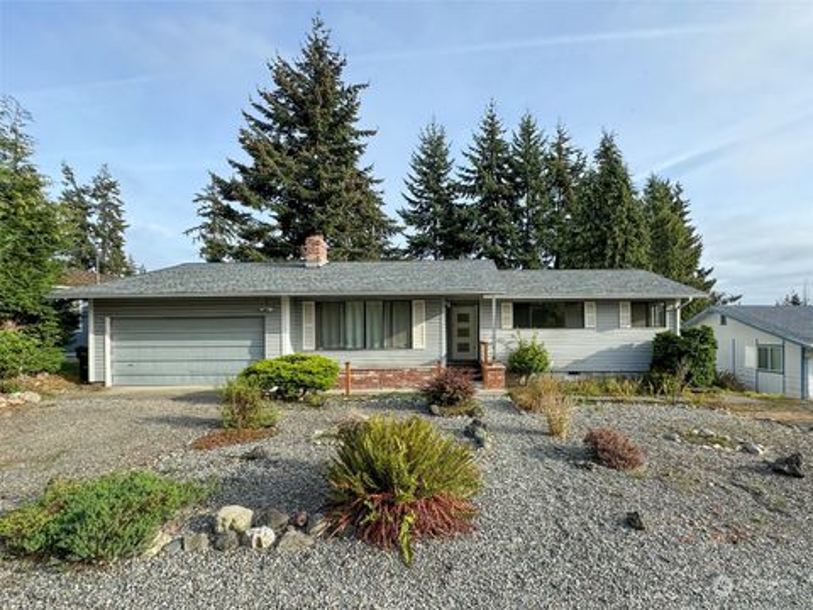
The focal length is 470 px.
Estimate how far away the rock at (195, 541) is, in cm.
392.9
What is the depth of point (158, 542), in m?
3.909
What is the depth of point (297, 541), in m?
3.951
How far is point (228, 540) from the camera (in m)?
3.941
